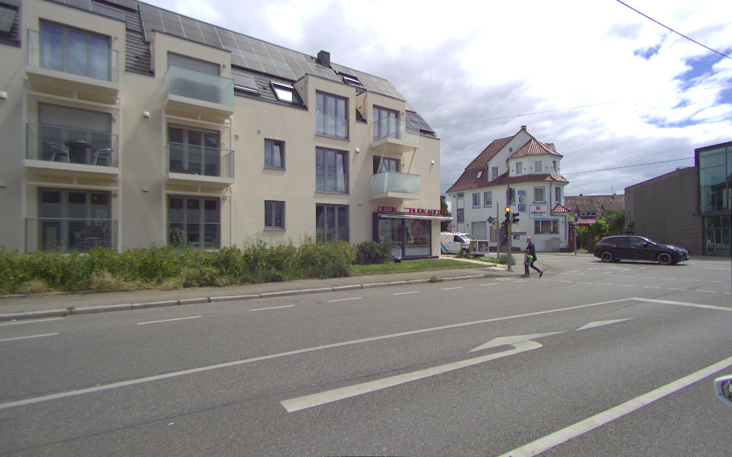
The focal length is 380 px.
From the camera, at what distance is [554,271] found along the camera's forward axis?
59.5 feet

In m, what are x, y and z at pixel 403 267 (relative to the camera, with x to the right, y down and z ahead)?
(1.50, 1.50, 16.11)

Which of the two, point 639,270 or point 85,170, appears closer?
point 85,170

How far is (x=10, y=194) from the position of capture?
39.8ft

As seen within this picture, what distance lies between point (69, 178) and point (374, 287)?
440 inches

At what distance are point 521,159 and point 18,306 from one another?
4266 cm

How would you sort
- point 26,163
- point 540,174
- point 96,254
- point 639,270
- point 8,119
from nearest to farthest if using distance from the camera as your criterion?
point 96,254
point 26,163
point 8,119
point 639,270
point 540,174

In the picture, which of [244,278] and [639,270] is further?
[639,270]

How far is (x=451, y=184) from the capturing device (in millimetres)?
49303

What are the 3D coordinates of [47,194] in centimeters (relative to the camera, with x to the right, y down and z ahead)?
(-1320, -148, 1542)

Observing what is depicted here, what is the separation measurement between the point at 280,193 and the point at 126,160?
20.3ft

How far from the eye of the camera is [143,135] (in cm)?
1434

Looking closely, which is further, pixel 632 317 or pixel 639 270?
pixel 639 270

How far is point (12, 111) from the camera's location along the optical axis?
39.9 ft

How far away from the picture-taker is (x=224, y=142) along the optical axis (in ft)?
52.9

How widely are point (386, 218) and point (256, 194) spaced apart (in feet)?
27.0

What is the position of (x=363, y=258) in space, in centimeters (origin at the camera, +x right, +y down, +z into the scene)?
(-24, 129, 1850)

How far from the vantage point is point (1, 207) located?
12.0 metres

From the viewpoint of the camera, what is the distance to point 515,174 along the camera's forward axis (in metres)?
42.1

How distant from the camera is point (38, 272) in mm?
9312

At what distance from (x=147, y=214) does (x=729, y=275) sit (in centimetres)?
2292

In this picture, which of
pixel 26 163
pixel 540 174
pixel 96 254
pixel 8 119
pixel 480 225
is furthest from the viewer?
pixel 480 225

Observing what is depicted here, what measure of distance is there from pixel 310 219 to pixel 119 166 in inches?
319
